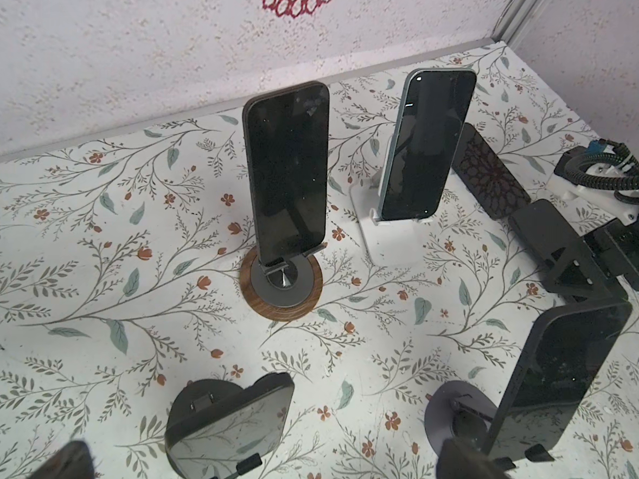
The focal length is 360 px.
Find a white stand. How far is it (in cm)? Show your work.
Pixel: (395, 238)
Opposite edges: (359, 223), (426, 235)
Size in pixels = sqrt((426 - 359)^2 + (235 - 223)^2) = 68 px
True size: about 9.0 cm
Distance from the camera = focal length * true size / size in pixels = 360 * 9.0 / 68 = 47.6 cm
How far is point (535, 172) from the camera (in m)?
0.534
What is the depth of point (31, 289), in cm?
37.8
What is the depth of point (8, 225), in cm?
40.6
